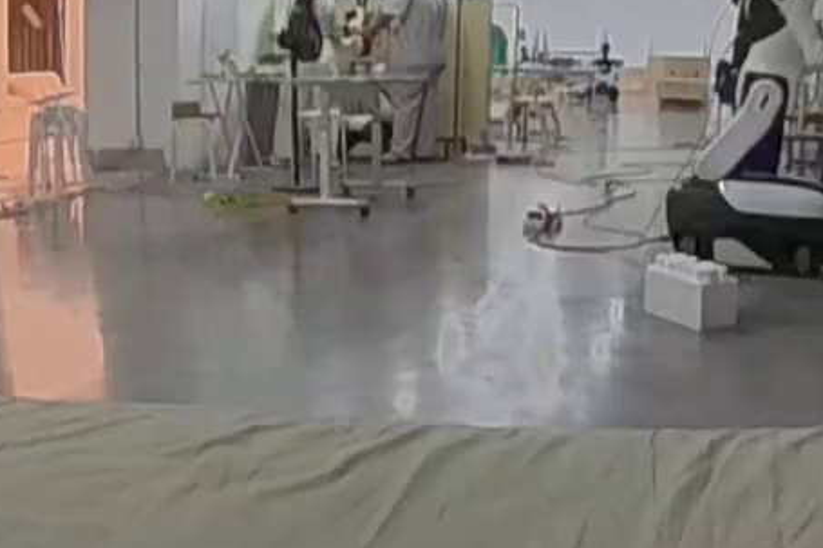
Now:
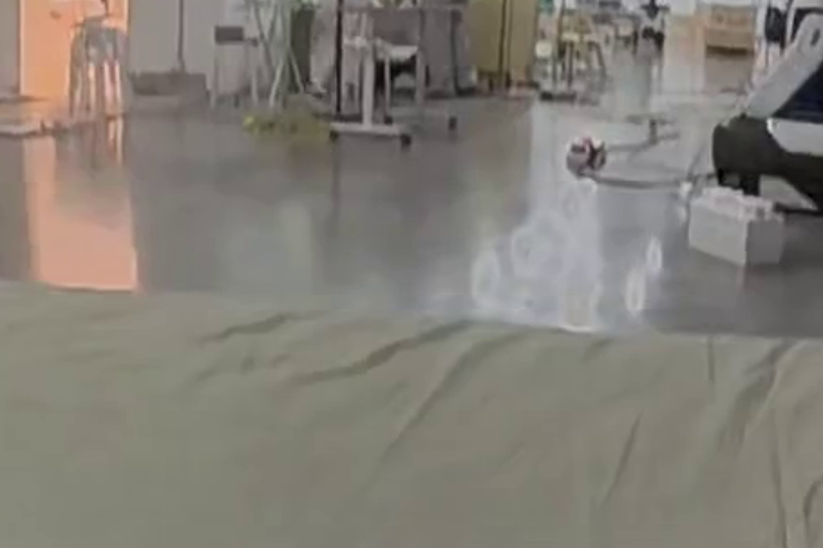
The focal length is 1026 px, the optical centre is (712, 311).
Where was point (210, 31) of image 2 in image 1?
[167, 106]
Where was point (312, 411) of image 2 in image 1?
[283, 525]
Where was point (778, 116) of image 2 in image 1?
[729, 178]
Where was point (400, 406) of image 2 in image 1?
[364, 516]
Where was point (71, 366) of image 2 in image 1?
[56, 484]
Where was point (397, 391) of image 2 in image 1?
[361, 501]
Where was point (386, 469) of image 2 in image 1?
out of view
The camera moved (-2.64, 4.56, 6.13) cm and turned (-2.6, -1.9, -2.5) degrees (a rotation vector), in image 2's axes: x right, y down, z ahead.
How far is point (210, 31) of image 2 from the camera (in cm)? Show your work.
In image 1: (167, 106)
Lens distortion: too large to triangulate
Depth by eye ≈ 641.5 cm
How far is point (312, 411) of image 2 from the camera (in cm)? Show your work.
In image 1: (283, 525)
Lens distortion: too large to triangulate
Depth by eye ≈ 70.3 cm
